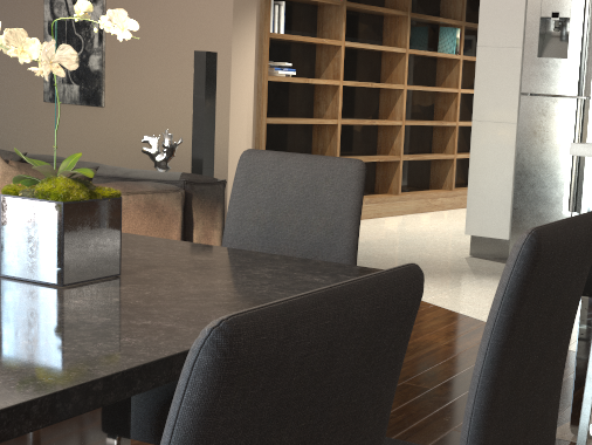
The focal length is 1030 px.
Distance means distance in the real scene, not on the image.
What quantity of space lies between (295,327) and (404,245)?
22.3 ft

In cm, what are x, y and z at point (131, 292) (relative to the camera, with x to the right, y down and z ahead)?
(-28, 12, 186)

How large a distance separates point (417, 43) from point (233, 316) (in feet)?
30.2

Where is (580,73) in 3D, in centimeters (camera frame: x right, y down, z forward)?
(190, -100, 672)

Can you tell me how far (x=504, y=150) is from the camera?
23.0ft

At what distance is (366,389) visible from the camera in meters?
1.00

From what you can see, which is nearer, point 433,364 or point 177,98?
point 433,364

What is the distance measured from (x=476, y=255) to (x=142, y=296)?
562 cm

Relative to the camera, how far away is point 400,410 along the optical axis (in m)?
3.67

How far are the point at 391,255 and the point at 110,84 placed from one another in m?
2.86

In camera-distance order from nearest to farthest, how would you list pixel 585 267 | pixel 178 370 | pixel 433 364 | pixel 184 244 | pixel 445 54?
pixel 178 370, pixel 585 267, pixel 184 244, pixel 433 364, pixel 445 54

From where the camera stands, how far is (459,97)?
992 centimetres

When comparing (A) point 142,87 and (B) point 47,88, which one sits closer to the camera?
(A) point 142,87

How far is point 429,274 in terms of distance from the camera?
6421mm

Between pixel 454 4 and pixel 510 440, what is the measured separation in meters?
8.80

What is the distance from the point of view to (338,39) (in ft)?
27.9

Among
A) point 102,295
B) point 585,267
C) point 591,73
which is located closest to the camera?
point 585,267

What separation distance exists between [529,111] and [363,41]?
2.58 metres

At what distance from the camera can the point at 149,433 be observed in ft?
7.35

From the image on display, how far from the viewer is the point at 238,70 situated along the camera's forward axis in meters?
7.66

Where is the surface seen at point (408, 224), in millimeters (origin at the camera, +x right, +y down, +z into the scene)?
(972, 15, 8805)

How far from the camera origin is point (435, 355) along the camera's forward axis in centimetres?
446

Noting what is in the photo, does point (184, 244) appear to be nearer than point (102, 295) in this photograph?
No
